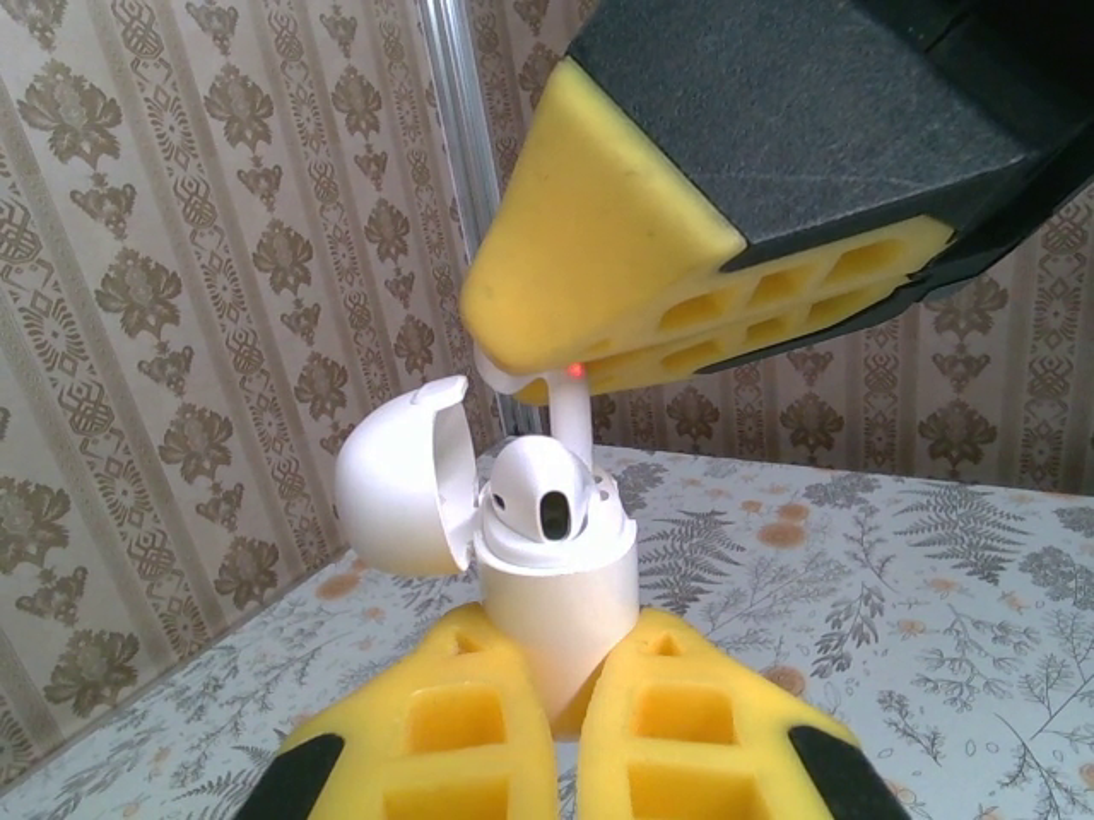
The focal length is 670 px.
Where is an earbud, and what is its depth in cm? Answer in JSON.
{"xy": [541, 486], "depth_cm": 7.7}
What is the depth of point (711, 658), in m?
0.074
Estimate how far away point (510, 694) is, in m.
0.067
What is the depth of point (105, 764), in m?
0.461
